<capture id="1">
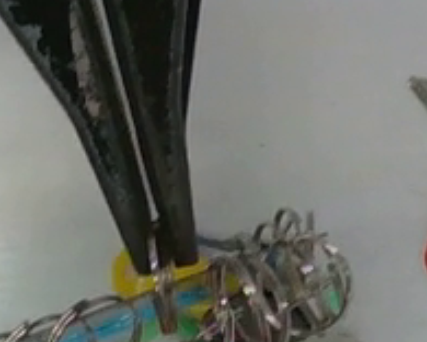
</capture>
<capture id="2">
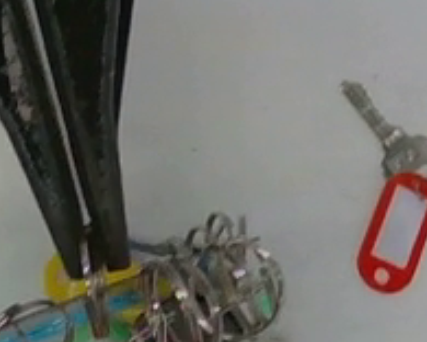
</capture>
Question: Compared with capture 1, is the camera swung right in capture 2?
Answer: Yes.

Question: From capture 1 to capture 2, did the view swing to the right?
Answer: Yes.

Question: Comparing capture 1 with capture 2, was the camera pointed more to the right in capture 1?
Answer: No.

